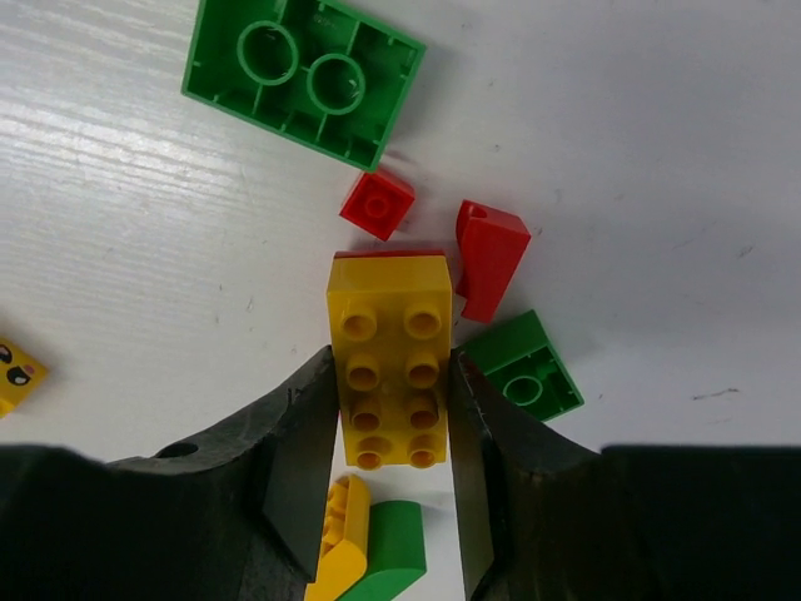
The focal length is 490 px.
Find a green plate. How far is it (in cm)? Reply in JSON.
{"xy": [304, 78], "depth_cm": 11.5}
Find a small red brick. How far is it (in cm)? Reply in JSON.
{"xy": [377, 204], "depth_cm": 14.1}
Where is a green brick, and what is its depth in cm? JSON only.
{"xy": [528, 367], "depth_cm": 15.9}
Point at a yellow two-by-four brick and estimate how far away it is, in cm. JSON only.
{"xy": [391, 363], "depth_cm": 13.5}
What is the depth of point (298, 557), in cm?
9.4
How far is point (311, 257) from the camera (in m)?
0.158
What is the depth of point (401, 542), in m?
0.205
